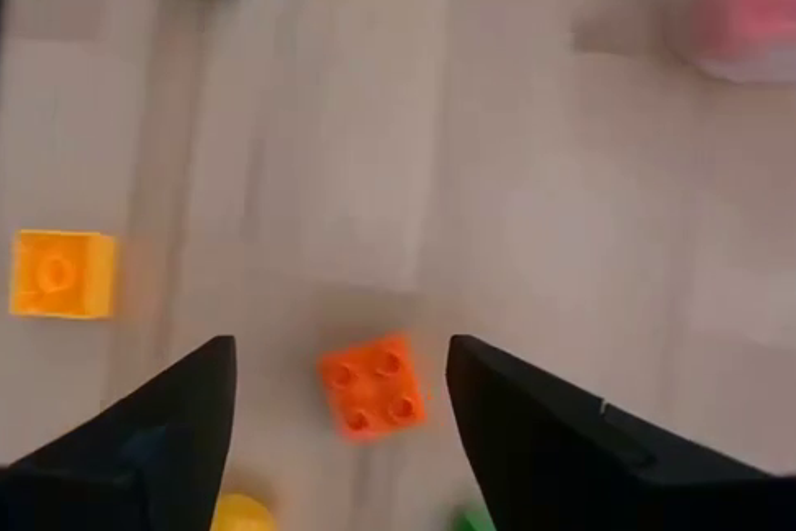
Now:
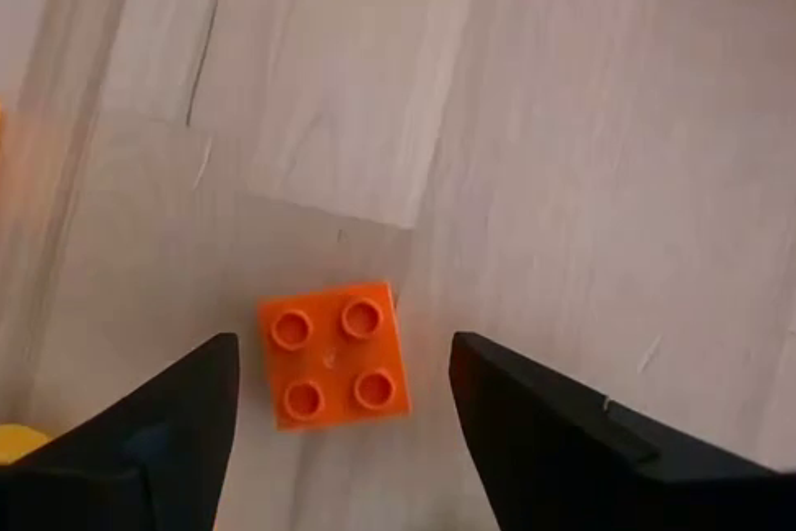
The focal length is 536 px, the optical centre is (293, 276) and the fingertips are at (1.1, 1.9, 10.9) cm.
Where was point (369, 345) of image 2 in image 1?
[395, 380]
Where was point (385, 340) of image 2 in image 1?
[405, 376]
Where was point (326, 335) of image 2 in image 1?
[364, 376]
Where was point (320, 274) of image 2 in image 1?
[353, 332]
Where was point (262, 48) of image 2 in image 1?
[293, 171]
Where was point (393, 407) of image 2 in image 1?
[416, 420]
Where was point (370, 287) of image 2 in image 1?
[391, 342]
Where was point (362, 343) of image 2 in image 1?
[390, 380]
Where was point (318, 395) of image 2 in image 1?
[364, 417]
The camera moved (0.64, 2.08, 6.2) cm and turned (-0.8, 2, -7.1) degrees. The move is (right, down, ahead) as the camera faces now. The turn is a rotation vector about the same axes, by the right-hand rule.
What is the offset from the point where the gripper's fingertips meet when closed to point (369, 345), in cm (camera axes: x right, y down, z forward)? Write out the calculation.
Same point in image 1: (395, 380)
Lens distortion: small
With the camera's turn undone = (395, 380) rotated by (0.8, -2, 7.1) degrees = (363, 382)
Parallax in y = 382 - 345 = 37 px
Pixels from centre = 382 - 276 = 106 px
Depth = (focal length * move down - pixels from centre * move ahead) / parallax = (536 * 2.08 - 106 * 6.2) / 37 = (1114.88 - 657.2) / 37 = 457.68 / 37 = 12.4 cm
Right of the camera = (x - centre x) * depth / focal length = (369 - 293) * 12.4 / 536 = 1.8 cm
Down from the camera = (y - centre y) * depth / focal length = (345 - 276) * 12.4 / 536 = 1.6 cm
From the fingertips = (right, down, depth) - fingertips = (1.8, 1.6, 12.4) - (1.1, 1.9, 10.9) = (0.7, -0.3, 1.5) cm
Between the fingers? maybe
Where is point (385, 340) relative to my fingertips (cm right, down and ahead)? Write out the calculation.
Same point in image 1: (405, 376)
Lens distortion: small
With the camera's turn undone = (405, 376) rotated by (0.8, -2, 7.1) degrees = (373, 379)
Parallax in y = 379 - 340 = 39 px
Pixels from centre = 379 - 276 = 103 px
Depth = (focal length * move down - pixels from centre * move ahead) / parallax = (536 * 2.08 - 103 * 6.2) / 39 = (1114.88 - 638.6) / 39 = 476.28 / 39 = 12.2 cm
Right of the camera = (x - centre x) * depth / focal length = (385 - 293) * 12.2 / 536 = 2.1 cm
Down from the camera = (y - centre y) * depth / focal length = (340 - 276) * 12.2 / 536 = 1.5 cm
From the fingertips = (right, down, depth) - fingertips = (2.1, 1.5, 12.2) - (1.1, 1.9, 10.9) = (1.0, -0.4, 1.3) cm
Between the fingers? maybe
